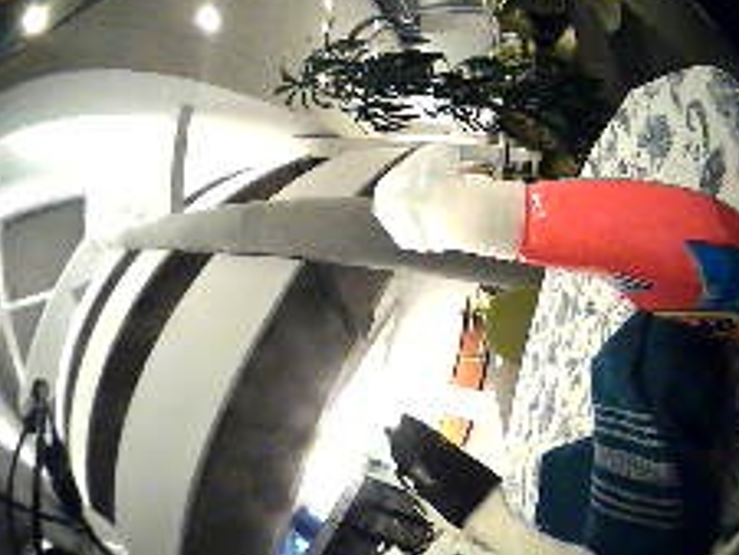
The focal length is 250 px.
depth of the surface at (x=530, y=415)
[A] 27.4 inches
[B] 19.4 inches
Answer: [B] 19.4 inches
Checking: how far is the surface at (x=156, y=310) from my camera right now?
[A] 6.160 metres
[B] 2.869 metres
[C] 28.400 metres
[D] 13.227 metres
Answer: [B] 2.869 metres
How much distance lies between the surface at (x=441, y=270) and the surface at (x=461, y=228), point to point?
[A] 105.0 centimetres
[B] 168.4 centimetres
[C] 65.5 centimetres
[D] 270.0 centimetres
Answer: [B] 168.4 centimetres
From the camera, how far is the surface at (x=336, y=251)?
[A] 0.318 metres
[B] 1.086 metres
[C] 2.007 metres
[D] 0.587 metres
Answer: [C] 2.007 metres
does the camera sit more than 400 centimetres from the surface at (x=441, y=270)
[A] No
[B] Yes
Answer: [A] No
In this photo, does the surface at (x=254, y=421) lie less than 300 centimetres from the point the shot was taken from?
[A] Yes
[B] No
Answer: [A] Yes
